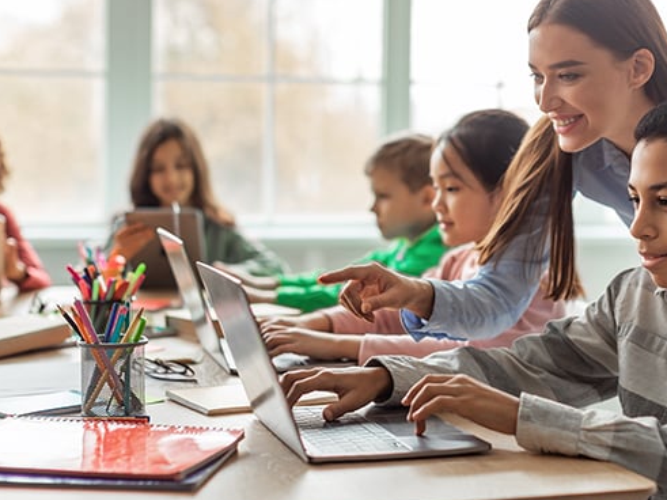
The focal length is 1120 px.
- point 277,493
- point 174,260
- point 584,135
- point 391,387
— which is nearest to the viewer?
point 277,493

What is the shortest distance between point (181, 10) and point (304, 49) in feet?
1.57

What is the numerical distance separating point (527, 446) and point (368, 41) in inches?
129

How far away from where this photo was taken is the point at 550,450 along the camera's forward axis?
1.15 m

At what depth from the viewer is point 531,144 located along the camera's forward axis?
1881mm

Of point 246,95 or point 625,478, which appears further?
point 246,95

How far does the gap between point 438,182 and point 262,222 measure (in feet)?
6.58

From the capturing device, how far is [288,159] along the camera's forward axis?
426 cm

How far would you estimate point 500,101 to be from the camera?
442cm

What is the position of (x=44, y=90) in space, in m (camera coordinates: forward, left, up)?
(4.06, 1.04, 0.57)

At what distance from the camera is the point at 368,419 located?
131 centimetres

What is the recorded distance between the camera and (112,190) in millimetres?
4090

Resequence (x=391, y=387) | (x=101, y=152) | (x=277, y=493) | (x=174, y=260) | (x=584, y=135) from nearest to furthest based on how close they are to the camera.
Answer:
(x=277, y=493)
(x=391, y=387)
(x=584, y=135)
(x=174, y=260)
(x=101, y=152)

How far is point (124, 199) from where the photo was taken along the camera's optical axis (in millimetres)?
4101

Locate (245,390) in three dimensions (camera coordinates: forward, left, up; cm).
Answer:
(144, 11, -18)

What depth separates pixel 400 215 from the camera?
111 inches

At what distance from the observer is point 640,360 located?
4.54ft

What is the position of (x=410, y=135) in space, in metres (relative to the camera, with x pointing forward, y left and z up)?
(2.90, -0.20, 0.30)

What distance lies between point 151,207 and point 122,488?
7.99ft

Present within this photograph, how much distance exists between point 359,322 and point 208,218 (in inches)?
48.9

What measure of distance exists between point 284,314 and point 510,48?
2.46 metres

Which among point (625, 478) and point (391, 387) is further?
point (391, 387)
